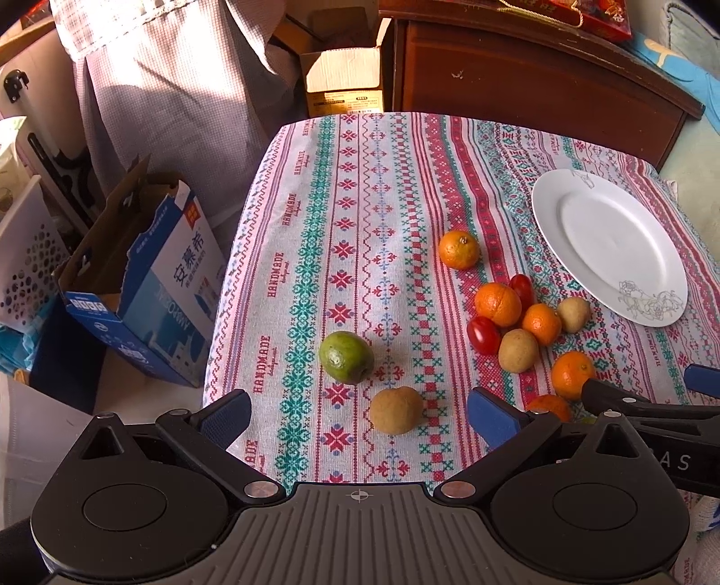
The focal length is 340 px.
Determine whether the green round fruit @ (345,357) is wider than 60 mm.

No.

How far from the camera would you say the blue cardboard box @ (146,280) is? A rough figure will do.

372 mm.

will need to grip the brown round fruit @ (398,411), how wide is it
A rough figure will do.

30 mm.

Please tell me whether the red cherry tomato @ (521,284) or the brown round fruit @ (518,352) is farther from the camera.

The red cherry tomato.

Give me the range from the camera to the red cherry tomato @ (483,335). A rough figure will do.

207 mm.

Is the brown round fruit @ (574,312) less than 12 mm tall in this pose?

No.

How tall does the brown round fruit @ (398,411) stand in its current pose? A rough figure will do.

24 mm.

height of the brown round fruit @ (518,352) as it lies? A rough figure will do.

22 mm.

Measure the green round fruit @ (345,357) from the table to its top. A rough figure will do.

26 mm.

